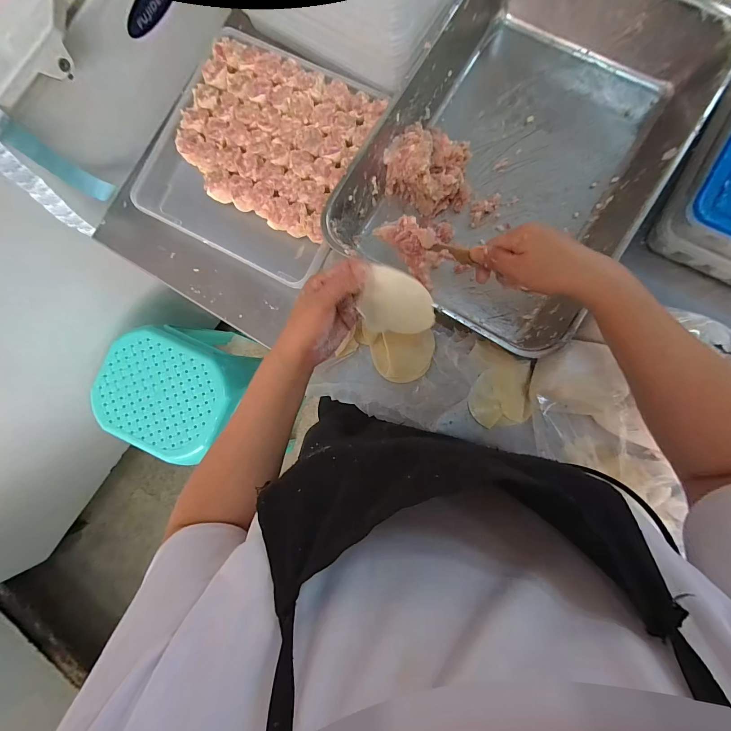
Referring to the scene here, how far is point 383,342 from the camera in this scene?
47.2 centimetres

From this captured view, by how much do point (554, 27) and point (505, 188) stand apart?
23.5 cm

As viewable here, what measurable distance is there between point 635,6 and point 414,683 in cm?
72.7

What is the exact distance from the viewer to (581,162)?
0.468m

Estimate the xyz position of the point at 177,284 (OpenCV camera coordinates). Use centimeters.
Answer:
(-29.0, -12.6, 51.6)

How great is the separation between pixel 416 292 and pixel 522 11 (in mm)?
499

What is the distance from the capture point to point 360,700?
143mm

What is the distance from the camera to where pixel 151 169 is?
1.644 feet

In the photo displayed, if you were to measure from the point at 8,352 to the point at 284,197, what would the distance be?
0.759 metres

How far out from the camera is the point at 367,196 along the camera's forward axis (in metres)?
0.467

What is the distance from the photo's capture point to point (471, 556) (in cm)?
19.2

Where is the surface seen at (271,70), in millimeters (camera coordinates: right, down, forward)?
(-137, -431, 488)

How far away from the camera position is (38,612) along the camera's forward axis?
1.162 metres

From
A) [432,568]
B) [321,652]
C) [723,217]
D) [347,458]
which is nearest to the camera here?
[321,652]

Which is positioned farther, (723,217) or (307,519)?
(723,217)

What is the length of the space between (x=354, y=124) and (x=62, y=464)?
47.55 inches

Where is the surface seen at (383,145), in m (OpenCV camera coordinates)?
(0.024, -0.292, 0.443)

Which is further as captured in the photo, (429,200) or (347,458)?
(429,200)

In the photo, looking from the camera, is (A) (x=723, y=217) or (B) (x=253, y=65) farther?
(B) (x=253, y=65)

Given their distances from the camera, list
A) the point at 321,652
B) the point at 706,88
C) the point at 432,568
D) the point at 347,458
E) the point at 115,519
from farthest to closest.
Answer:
the point at 115,519 → the point at 706,88 → the point at 347,458 → the point at 432,568 → the point at 321,652

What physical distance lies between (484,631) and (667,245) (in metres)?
0.513

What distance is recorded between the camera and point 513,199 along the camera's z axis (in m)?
0.470

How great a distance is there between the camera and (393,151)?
44.8 centimetres
